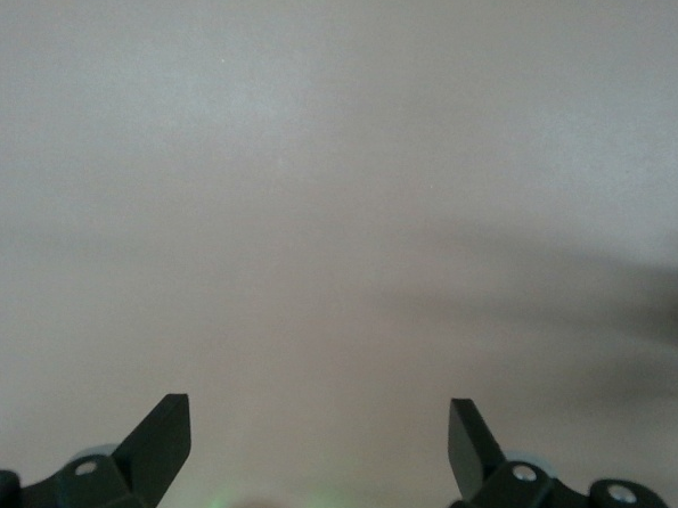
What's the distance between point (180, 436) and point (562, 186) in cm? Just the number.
53.8
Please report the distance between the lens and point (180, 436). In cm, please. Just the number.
14.5
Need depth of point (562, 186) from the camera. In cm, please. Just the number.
54.4
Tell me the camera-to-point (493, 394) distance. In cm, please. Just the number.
60.1
